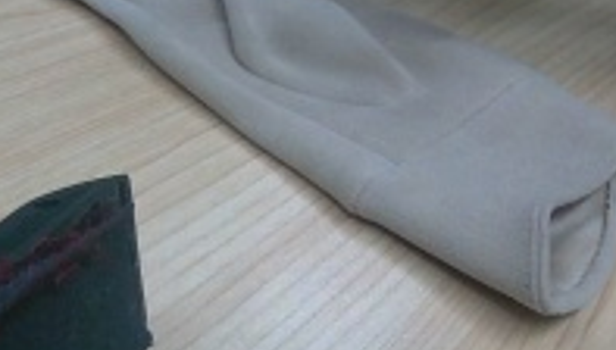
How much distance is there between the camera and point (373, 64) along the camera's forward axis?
0.735 ft

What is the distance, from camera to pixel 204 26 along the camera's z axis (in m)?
0.244

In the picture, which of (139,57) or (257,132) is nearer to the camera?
(257,132)

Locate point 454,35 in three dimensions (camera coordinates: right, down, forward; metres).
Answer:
(0.054, -0.051, 0.245)

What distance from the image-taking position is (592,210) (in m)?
0.183

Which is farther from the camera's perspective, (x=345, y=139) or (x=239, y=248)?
(x=345, y=139)

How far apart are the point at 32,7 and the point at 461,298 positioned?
0.617ft

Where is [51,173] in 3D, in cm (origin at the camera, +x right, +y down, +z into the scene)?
(-6.8, 0.0, 19.1)

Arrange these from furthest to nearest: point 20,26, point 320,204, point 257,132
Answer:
point 20,26 > point 257,132 > point 320,204

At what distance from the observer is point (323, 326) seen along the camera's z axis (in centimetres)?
15.4

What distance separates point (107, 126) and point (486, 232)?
11.3cm

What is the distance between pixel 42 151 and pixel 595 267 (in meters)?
0.152

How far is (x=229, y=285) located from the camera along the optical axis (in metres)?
0.163

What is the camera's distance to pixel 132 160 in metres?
0.195

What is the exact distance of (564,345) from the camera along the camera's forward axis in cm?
15.0

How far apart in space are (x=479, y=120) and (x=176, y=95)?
96 mm

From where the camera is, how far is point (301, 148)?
19.8cm

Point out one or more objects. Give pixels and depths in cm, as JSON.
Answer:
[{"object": "flat beige fabric glove", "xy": [361, 104], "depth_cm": 21.8}]
